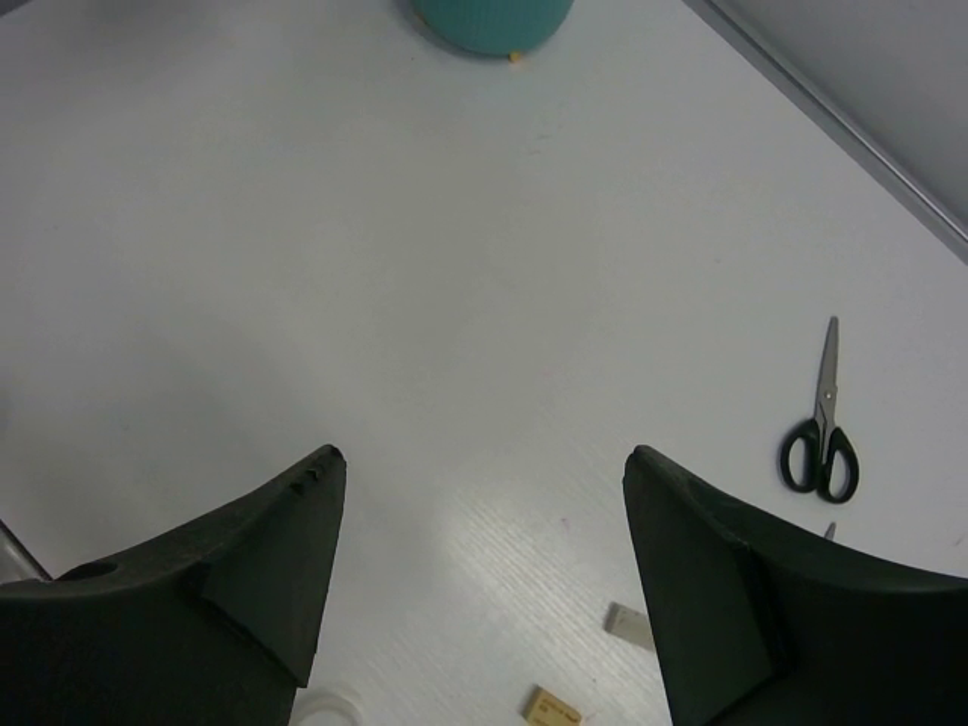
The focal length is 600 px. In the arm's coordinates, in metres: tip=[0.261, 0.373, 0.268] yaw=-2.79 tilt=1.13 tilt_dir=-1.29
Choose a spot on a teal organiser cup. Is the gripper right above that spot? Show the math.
Teal organiser cup: pixel (478, 26)
Going straight down, the gripper lands at: (432, 511)
Error right in the image ≈ 0.028 m
Error up in the image ≈ 0.371 m
Image right, in the arm's axes = (cos(yaw), sin(yaw)) = (cos(-2.79), sin(-2.79)) = (-0.939, -0.344)
Image up, in the arm's axes = (-sin(yaw), cos(yaw)) = (0.344, -0.939)
Move = error right * image right + error up * image up = 0.028 * (-0.939, -0.344) + 0.371 * (0.344, -0.939) = (0.101, -0.358) m
Goal = tip + move = (0.261, 0.373) + (0.101, -0.358) = (0.362, 0.015) m
Distance to move = sqrt(0.101^2 + (-0.358)^2) = 0.372 m
Lined up (within 0.02 m)? 0.372 >= 0.02, so no
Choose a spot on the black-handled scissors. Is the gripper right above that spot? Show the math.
Black-handled scissors: pixel (825, 442)
Going straight down, the gripper lands at: (432, 511)
Error right in the image ≈ 0.308 m
Error up in the image ≈ 0.050 m
Image right, in the arm's axes = (cos(yaw), sin(yaw)) = (cos(-2.79), sin(-2.79)) = (-0.939, -0.344)
Image up, in the arm's axes = (-sin(yaw), cos(yaw)) = (0.344, -0.939)
Move = error right * image right + error up * image up = 0.308 * (-0.939, -0.344) + 0.050 * (0.344, -0.939) = (-0.272, -0.153) m
Goal = tip + move = (0.261, 0.373) + (-0.272, -0.153) = (-0.011, 0.220) m
Distance to move = sqrt((-0.272)^2 + (-0.153)^2) = 0.312 m
Lined up (within 0.02 m)? 0.312 >= 0.02, so no
